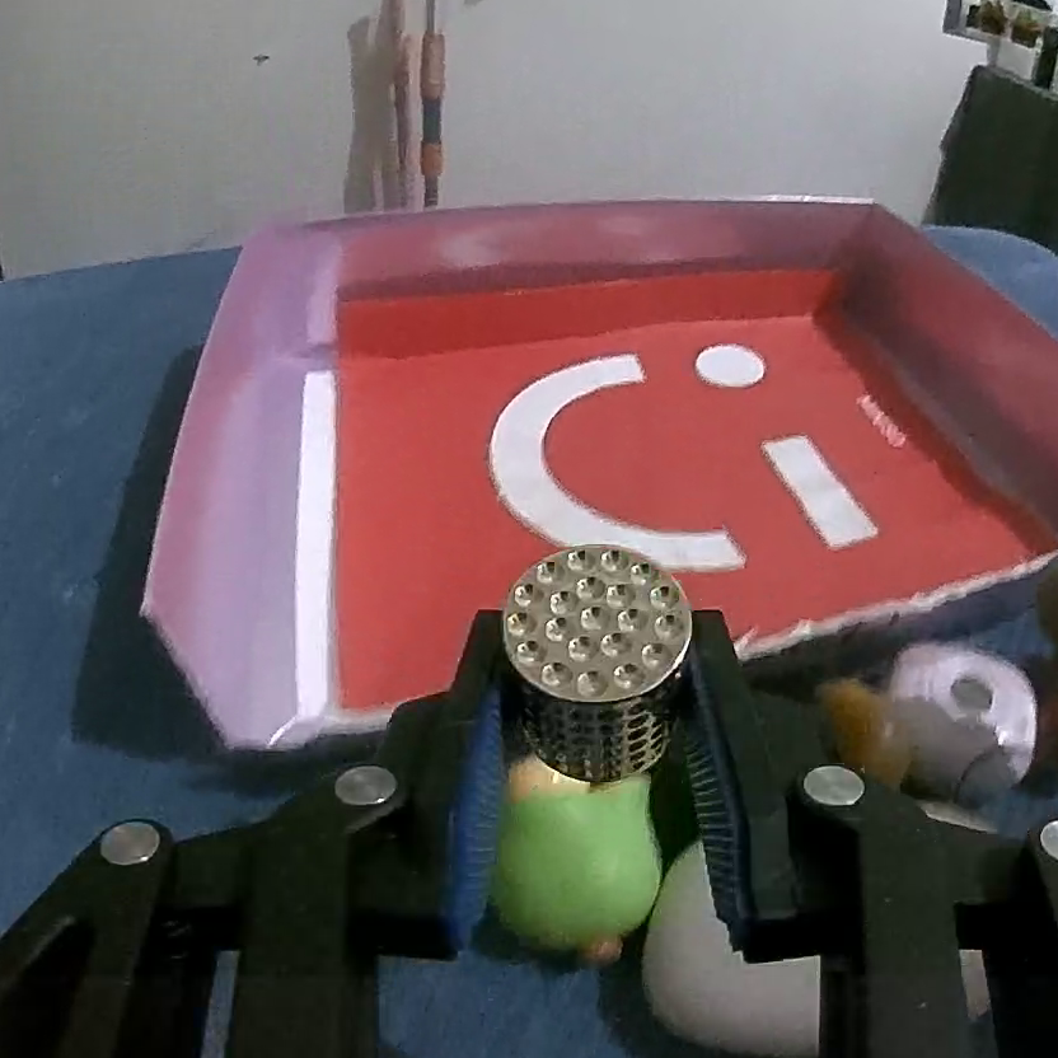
Operator: The studded metal cylinder vs the green toy at (575, 860), which is nearer the lens? Tell me briefly.
Robot: Going with the studded metal cylinder.
Operator: Is the studded metal cylinder's width under 1 cm? Reply YES or NO.
Robot: NO
